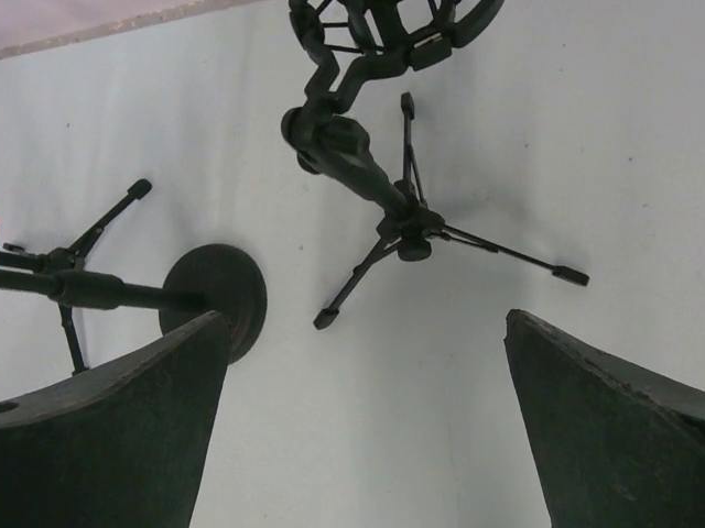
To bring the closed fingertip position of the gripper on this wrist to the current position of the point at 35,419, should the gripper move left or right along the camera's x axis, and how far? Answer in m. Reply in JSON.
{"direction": "left", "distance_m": 0.049}

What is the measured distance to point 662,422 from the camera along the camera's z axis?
6.9 centimetres

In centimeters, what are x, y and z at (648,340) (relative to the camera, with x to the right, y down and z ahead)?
(18.7, 4.9, 29.2)

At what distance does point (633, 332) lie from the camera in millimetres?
296

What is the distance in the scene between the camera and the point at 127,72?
1.748 ft

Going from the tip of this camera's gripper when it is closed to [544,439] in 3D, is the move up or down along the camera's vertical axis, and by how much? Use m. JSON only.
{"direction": "down", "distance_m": 0.026}

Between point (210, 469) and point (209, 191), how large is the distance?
0.818 feet

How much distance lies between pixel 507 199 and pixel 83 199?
448 mm

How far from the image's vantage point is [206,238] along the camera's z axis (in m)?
0.448

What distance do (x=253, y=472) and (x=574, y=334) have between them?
272mm

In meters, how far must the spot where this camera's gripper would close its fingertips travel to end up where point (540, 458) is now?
0.062

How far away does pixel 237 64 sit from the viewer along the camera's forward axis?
46.9 cm

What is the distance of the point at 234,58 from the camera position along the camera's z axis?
0.471 metres

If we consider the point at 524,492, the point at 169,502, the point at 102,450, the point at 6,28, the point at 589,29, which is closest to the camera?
the point at 102,450

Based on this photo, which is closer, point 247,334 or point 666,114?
point 666,114

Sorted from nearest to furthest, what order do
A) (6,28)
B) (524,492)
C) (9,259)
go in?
(524,492)
(9,259)
(6,28)

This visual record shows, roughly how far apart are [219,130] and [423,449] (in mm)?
343

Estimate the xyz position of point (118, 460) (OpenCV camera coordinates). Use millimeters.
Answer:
(-42, 35, 85)

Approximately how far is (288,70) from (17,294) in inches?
15.73

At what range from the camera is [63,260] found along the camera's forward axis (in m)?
0.475

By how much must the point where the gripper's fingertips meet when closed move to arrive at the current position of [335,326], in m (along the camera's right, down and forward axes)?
(-0.018, 0.032, 0.231)

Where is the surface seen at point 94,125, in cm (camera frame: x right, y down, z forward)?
(-29.1, -15.6, 54.0)

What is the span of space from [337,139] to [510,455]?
246 millimetres

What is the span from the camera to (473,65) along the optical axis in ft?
1.213

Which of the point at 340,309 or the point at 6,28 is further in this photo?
the point at 6,28

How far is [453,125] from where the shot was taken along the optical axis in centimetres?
36.8
